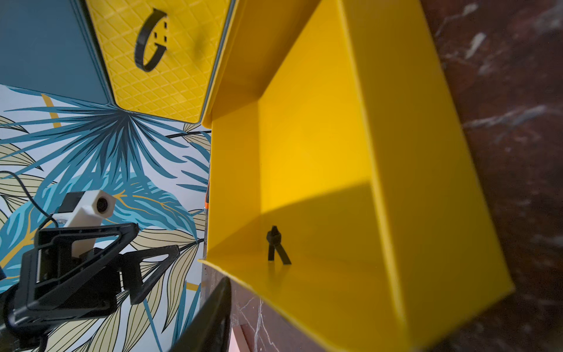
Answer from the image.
the point at (222, 276) distance from lens: 35.5 centimetres
range to the point at (101, 283): 23.5 centimetres
the point at (178, 287) range from camera: 57.7 centimetres
the point at (244, 94) depth (from camera): 23.8 centimetres
sensor-to-point at (493, 251) distance: 6.2 centimetres
depth at the point at (188, 32): 12.3 centimetres
